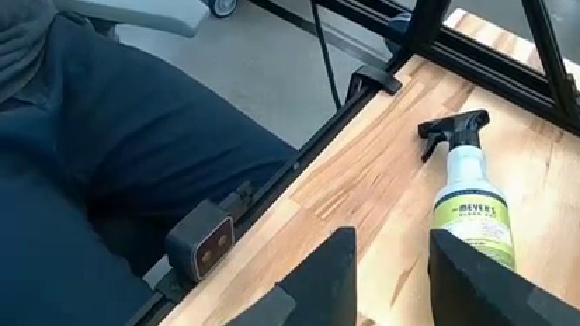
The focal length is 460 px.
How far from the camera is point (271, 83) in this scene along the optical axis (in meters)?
1.635

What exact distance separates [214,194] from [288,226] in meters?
0.207

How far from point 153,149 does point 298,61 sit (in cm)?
122.0

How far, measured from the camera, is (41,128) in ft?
1.810

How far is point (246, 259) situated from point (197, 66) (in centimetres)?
135.4

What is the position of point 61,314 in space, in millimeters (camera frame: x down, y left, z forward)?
(144, 215, 464)

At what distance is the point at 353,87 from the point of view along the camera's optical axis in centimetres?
57.0

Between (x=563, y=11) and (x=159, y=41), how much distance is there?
6.968 feet

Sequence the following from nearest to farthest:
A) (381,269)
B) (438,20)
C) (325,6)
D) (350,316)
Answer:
1. (350,316)
2. (381,269)
3. (438,20)
4. (325,6)

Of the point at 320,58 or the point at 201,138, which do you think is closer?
the point at 201,138

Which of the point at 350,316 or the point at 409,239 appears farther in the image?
the point at 409,239

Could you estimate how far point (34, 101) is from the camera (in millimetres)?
560

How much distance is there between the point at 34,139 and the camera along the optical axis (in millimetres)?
546

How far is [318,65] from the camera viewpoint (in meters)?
1.737

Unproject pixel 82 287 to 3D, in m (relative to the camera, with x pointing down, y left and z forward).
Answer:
(0.124, 0.204, 0.484)

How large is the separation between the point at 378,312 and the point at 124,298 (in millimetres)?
272

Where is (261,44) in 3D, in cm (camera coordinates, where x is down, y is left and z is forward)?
(-45.0, 10.0, 177.8)

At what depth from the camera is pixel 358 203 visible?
43.9 cm

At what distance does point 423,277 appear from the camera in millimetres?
390

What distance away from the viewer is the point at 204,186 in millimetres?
596

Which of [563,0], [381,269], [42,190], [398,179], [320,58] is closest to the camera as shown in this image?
[381,269]

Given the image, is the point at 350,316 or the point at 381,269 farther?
the point at 381,269

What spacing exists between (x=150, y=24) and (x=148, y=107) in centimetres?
20.6
